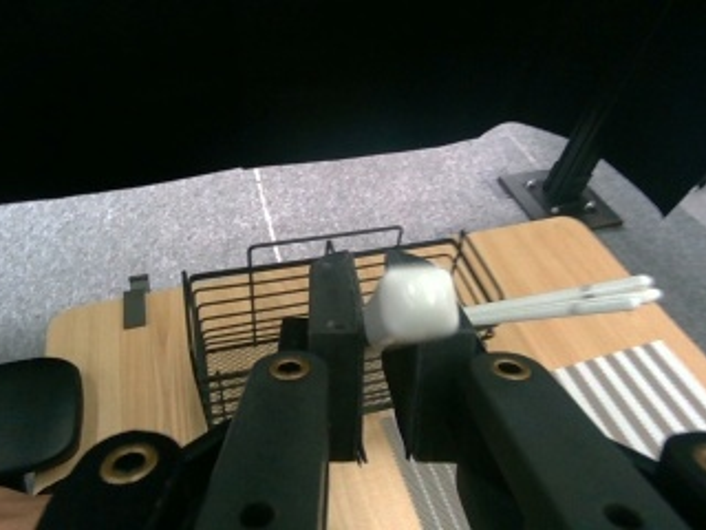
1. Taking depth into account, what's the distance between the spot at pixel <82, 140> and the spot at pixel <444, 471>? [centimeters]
107.0
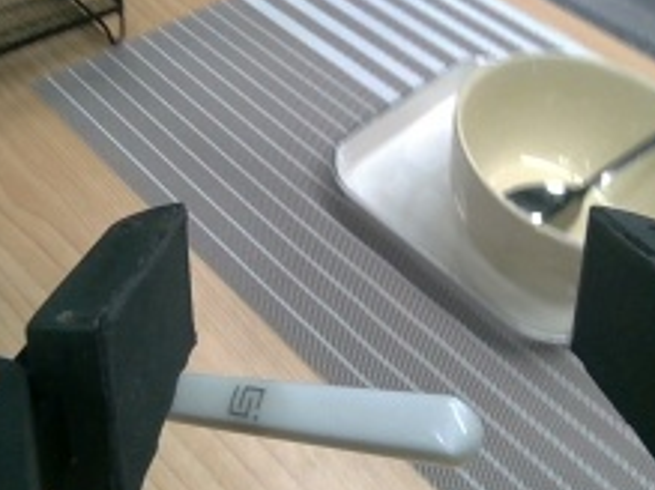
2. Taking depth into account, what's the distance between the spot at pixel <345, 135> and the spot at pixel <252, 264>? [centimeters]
10.1
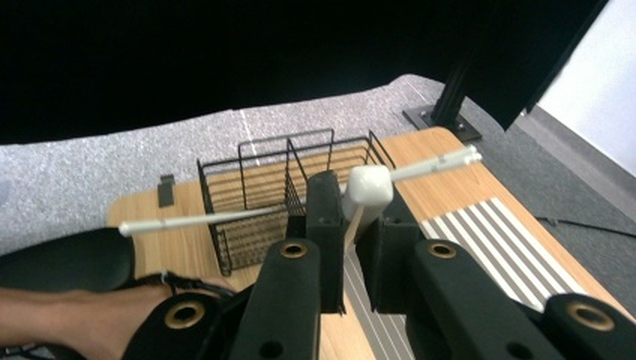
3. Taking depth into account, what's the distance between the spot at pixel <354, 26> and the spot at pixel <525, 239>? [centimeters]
103.2
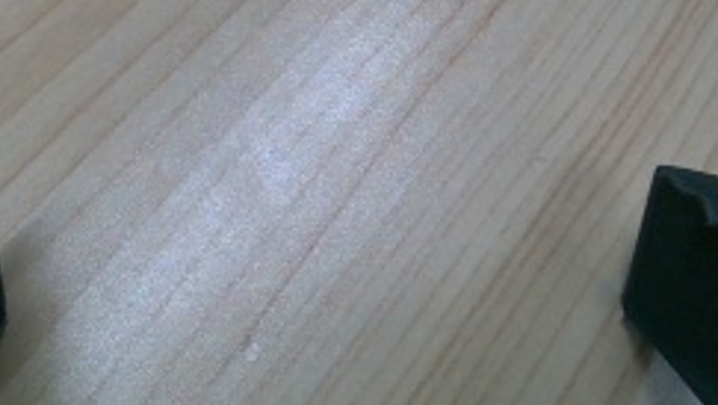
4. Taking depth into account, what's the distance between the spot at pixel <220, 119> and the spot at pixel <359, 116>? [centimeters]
2.4
